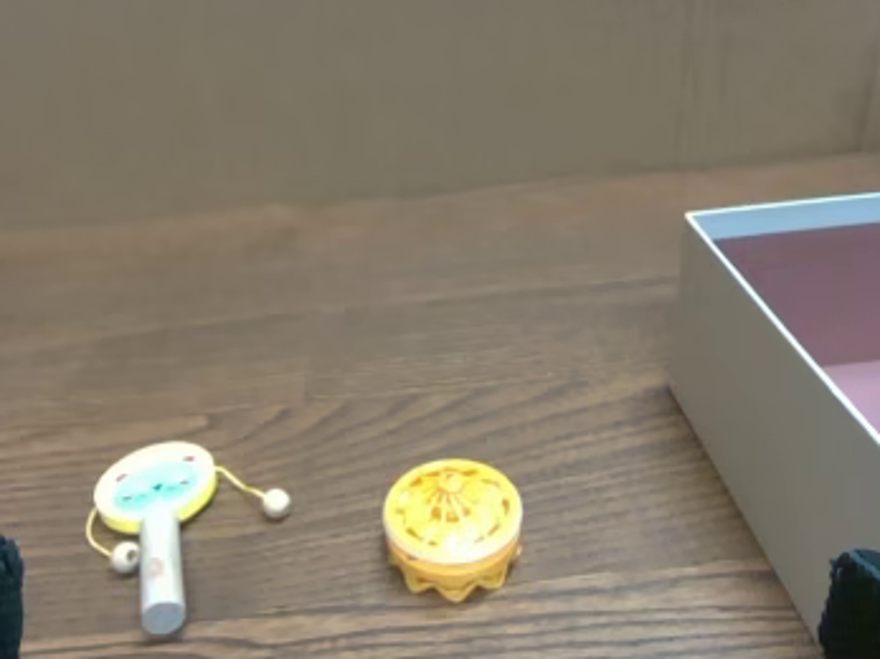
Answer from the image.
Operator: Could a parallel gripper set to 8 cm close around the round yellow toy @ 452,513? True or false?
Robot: true
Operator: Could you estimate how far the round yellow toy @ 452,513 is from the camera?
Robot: Looks like 30.4 cm.
